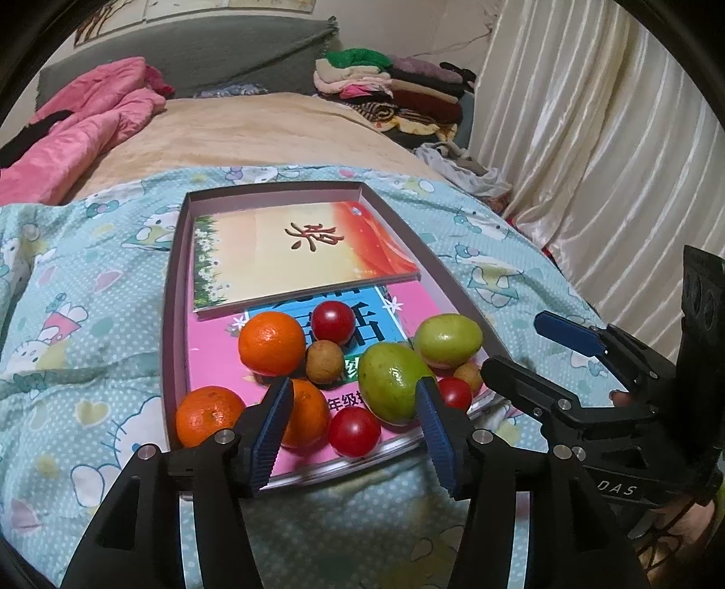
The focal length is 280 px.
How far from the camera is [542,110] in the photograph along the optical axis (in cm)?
95.4

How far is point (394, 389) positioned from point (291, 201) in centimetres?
25.5

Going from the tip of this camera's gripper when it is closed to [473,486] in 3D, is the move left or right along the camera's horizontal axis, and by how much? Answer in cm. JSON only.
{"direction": "right", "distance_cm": 3.2}

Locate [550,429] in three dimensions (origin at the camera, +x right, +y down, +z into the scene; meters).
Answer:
(0.083, 0.051, 0.090)

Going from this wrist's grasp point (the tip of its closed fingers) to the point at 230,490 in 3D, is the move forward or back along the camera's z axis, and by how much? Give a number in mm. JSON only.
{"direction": "back", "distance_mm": 77}

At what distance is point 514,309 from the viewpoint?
0.28m

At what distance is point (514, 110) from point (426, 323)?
1762 millimetres

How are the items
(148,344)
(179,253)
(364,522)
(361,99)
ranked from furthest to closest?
(361,99), (179,253), (148,344), (364,522)

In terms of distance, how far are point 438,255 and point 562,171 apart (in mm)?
1267

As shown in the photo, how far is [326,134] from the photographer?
626 mm

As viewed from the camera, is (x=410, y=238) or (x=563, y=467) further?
(x=410, y=238)

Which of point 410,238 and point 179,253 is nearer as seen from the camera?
point 179,253

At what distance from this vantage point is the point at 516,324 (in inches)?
10.27

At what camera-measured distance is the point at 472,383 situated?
6.88 inches

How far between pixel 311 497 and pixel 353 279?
0.559 feet

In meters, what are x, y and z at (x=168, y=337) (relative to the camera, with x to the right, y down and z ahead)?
(-0.120, 0.017, 0.150)

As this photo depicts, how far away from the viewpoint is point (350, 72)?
3.740 feet

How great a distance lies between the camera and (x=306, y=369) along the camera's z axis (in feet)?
0.55

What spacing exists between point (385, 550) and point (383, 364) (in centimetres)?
11.3

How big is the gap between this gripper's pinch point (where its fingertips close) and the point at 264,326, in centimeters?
6.2

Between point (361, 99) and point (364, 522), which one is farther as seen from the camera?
point (361, 99)

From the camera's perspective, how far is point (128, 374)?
139 millimetres

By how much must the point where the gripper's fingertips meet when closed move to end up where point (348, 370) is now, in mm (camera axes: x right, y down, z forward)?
(-5, 6, 57)

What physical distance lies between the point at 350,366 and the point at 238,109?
108.0 centimetres

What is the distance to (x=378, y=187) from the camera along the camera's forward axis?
39.9 centimetres

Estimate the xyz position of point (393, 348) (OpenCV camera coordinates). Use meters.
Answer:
(0.021, 0.022, 0.161)

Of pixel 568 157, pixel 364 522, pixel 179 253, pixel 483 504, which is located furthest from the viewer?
pixel 568 157
